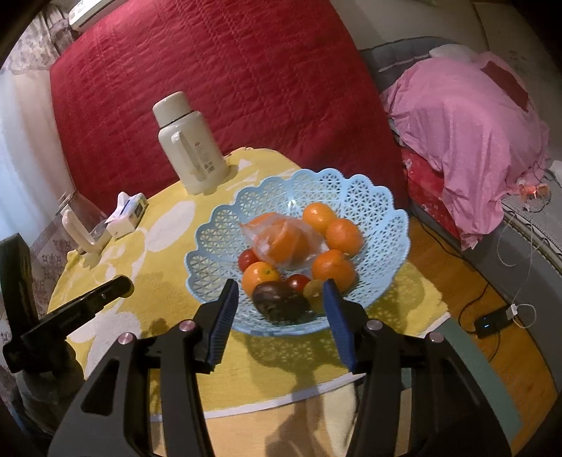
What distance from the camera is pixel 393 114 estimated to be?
99.0 cm

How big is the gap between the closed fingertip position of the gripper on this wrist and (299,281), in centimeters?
5.5

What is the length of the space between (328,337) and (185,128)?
1.492ft

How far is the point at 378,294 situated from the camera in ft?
0.394

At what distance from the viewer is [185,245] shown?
335 mm

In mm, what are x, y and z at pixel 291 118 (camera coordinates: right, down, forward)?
(59, -515, 908)

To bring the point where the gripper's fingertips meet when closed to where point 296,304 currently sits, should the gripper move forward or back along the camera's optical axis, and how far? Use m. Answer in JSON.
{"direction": "forward", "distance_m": 0.022}

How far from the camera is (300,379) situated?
137 millimetres

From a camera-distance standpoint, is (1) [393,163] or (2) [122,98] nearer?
(2) [122,98]

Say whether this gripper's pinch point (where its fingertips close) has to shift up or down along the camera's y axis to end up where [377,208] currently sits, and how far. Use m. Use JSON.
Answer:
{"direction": "up", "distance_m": 0.059}

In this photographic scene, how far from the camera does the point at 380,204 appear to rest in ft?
0.691

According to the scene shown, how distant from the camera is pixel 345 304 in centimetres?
9.2

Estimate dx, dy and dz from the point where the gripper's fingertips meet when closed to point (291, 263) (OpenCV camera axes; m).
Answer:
(0.011, -0.006, 0.066)

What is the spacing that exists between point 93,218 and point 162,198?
0.232 metres

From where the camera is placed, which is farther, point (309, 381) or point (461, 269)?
point (461, 269)

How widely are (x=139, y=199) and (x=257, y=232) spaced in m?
0.508

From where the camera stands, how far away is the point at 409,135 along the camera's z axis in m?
0.938

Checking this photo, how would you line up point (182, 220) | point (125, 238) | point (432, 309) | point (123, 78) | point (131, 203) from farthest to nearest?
point (123, 78)
point (131, 203)
point (125, 238)
point (182, 220)
point (432, 309)

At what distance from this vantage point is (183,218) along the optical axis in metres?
0.407

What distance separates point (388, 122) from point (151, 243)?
121.4 centimetres

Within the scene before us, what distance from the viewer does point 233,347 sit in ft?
0.587

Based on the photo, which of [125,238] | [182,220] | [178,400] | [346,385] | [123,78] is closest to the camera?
[178,400]

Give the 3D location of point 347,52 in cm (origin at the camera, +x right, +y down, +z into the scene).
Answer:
(36.0, -92.6, 80.3)

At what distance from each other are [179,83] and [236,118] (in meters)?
0.350

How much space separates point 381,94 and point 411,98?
23.4 centimetres

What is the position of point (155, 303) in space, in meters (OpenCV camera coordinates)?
(-0.172, 0.102, 0.255)
